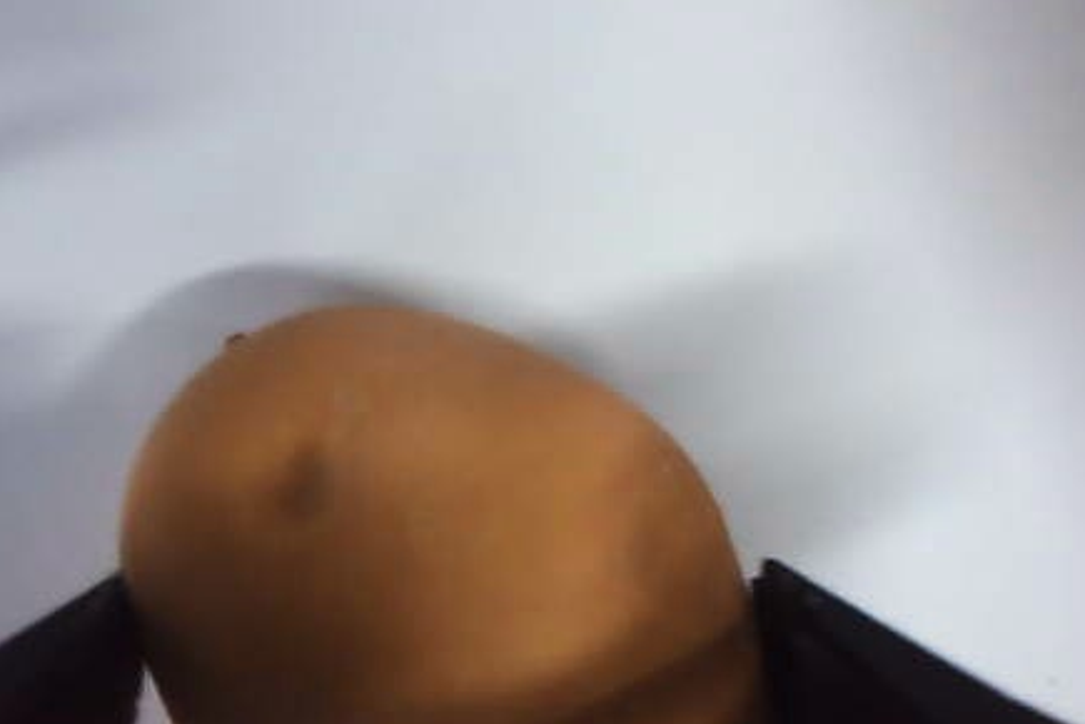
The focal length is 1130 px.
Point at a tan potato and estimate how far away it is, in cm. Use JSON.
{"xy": [437, 585], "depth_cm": 10.6}
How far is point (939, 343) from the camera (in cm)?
18.7
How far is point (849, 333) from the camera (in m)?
0.186
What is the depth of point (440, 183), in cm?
18.0
